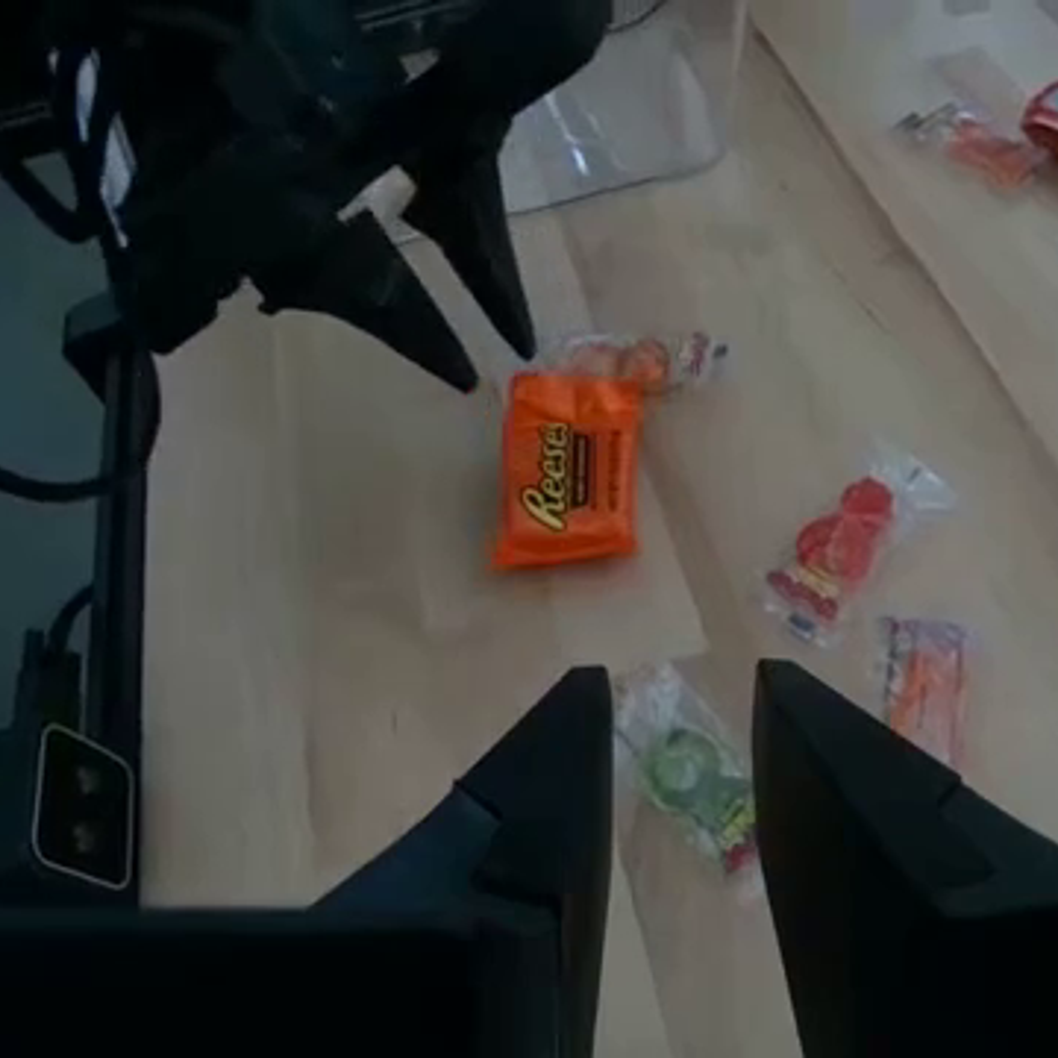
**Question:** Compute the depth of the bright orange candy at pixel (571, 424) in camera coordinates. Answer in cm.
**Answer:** 35.1 centimeters

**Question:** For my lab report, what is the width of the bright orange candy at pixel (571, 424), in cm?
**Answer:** 4.9 centimeters

